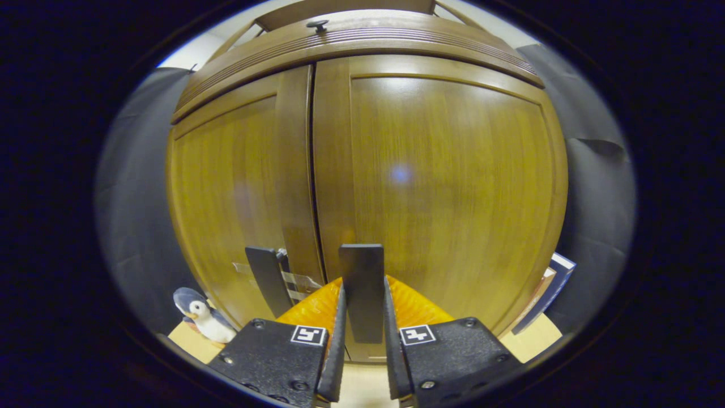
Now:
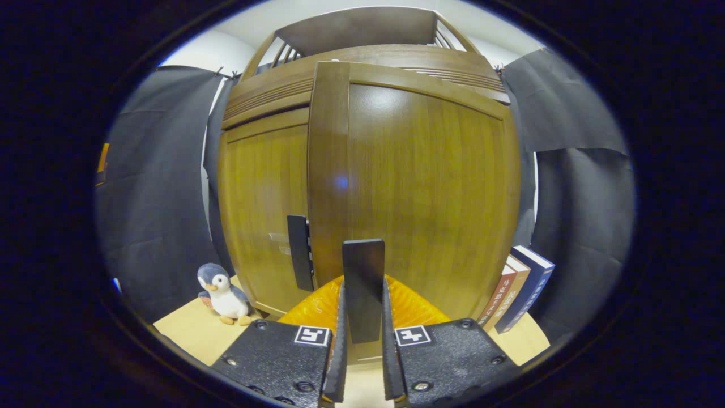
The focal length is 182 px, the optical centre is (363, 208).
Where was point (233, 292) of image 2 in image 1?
[216, 318]
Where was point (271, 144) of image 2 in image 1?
[221, 131]
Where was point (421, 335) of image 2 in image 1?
on the gripper
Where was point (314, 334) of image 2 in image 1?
on the gripper
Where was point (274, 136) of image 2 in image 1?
[226, 120]
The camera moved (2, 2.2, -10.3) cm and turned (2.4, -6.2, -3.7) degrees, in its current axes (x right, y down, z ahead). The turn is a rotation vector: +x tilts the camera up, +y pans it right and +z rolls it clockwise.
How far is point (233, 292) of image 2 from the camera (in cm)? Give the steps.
Match in image 1: (216, 318)
Lens distortion: too large to triangulate
Estimated depth ≈ 39.8 cm
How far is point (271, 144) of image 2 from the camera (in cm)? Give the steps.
Match in image 1: (221, 131)
Lens distortion: too large to triangulate
Estimated depth ≈ 26.1 cm
